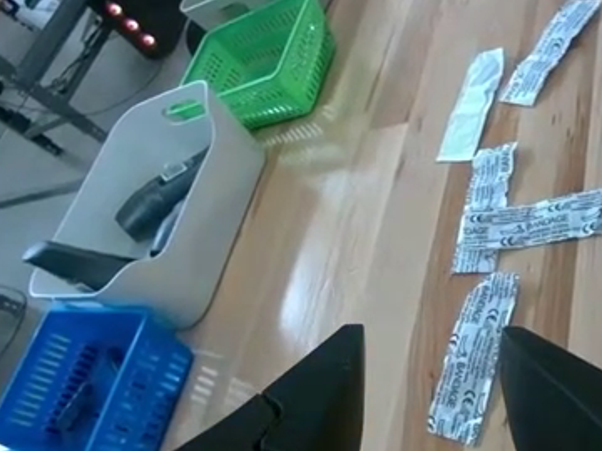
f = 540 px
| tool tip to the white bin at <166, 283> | 32.7 cm. |
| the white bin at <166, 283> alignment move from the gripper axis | Left by 16.6 cm / down by 9.3 cm. |
